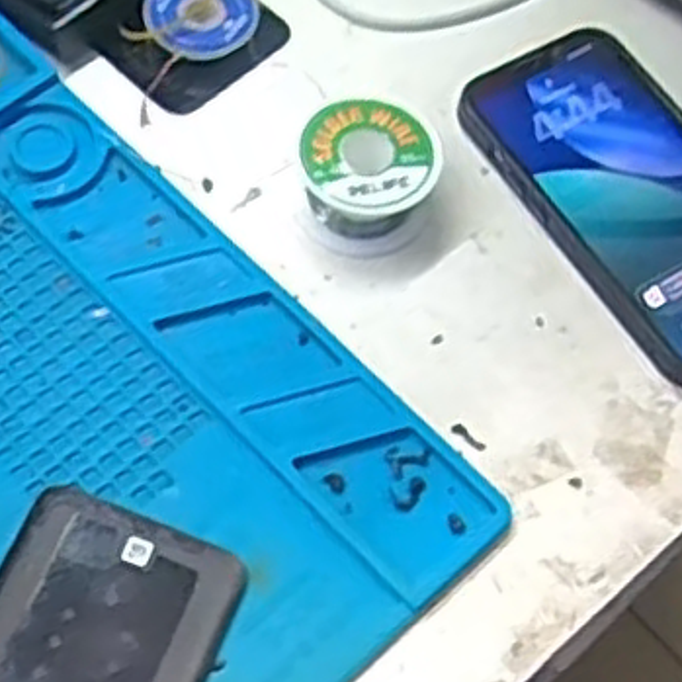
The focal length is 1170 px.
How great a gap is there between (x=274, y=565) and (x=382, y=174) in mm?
148

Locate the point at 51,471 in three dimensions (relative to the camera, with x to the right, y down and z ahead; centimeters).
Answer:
(-9.7, 4.4, 38.4)

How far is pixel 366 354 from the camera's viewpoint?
0.42 meters

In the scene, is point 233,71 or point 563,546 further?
point 233,71

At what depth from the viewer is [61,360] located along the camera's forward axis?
0.41 meters

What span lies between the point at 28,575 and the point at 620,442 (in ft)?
0.68

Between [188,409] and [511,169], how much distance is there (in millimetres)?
159

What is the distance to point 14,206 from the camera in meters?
0.43

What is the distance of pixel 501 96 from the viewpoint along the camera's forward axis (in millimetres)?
473

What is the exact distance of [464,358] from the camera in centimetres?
42.4

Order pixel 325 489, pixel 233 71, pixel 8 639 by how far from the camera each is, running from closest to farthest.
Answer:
pixel 8 639 → pixel 325 489 → pixel 233 71

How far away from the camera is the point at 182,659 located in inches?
13.97

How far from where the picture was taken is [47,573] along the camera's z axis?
36.5cm

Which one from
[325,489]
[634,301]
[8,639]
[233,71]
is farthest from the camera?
[233,71]

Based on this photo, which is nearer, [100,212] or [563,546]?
[563,546]

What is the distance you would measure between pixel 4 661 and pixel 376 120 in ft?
0.76

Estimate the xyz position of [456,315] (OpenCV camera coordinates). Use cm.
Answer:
(4.2, -0.9, 43.3)

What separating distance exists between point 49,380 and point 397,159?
14.8 centimetres

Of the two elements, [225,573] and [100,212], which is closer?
[225,573]

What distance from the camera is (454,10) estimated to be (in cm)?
51.1

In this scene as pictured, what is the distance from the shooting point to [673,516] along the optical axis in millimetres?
400

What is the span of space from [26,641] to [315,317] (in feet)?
0.50

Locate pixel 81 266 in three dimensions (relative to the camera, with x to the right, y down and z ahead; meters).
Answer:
(-0.095, -0.027, 0.424)
